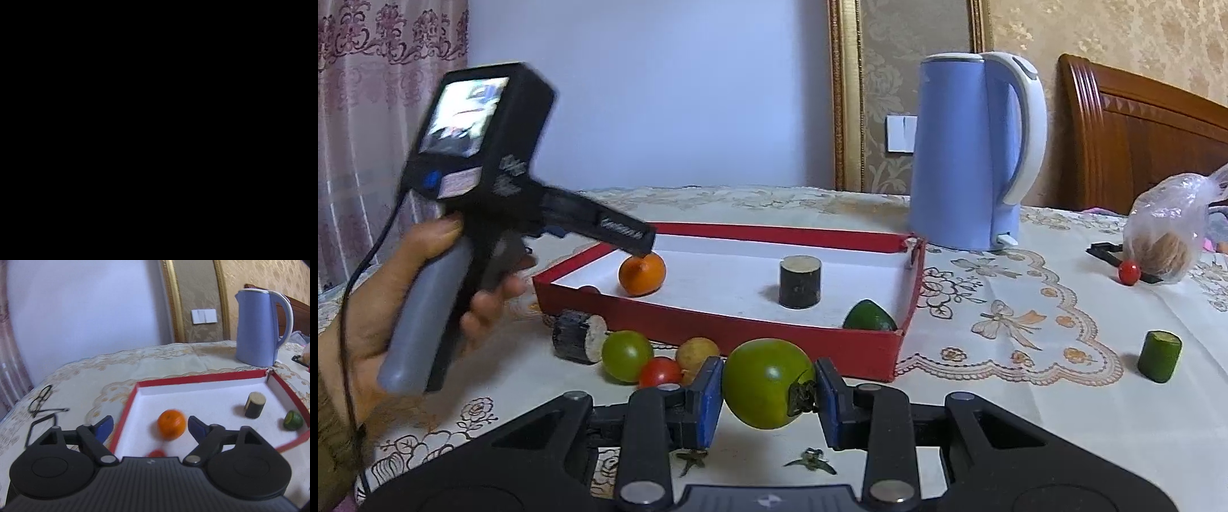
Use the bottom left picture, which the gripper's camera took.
**Question:** What is the depth value of the shallow red cardboard box @ (x=203, y=376)?
**Answer:** 28.7 cm

**Question:** Say whether point (x=212, y=391) sits closer to the lens than point (x=140, y=496) does.
**Answer:** Nope

**Question:** Point (x=115, y=318) is how far from the camera?
**Answer:** 84.0 cm

**Question:** Please give distance of point (x=212, y=391) from the shallow red cardboard box @ (x=203, y=376).
**Answer:** 3.7 cm

**Question:** How much is the distance from point (x=194, y=446) to point (x=83, y=297)?
**Answer:** 98.6 cm

